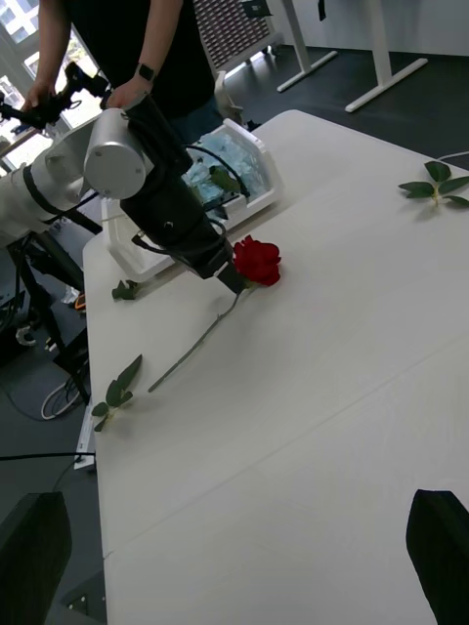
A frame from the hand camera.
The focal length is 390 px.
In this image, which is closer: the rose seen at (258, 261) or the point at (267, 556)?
The point at (267, 556).
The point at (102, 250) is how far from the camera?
The camera is 104.7 cm from the point at (102, 250).
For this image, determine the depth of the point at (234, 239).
Around 78.5 cm.
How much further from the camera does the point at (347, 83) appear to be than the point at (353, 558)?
Something like 250.3 cm.
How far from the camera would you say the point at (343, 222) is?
I'd estimate 66.5 cm.
